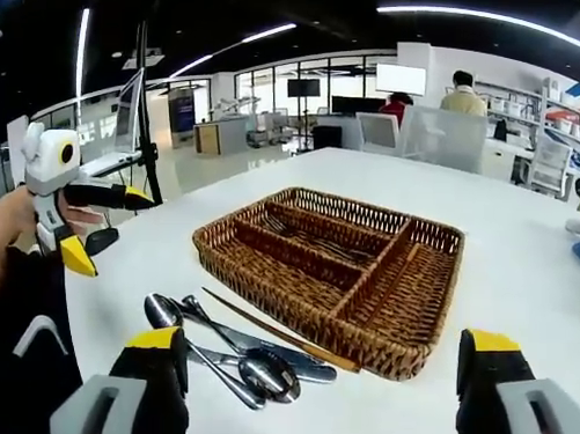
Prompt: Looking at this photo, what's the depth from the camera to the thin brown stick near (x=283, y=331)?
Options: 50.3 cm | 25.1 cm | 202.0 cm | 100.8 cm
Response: 25.1 cm

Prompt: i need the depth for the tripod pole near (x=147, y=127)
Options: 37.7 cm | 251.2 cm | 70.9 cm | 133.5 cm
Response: 70.9 cm

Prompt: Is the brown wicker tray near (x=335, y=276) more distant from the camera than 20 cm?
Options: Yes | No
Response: Yes

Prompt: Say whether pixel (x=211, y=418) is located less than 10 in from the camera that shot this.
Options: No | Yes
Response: Yes

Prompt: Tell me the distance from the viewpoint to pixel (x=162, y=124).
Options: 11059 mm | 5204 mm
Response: 5204 mm

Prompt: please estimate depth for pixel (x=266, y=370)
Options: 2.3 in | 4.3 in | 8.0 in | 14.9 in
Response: 8.0 in

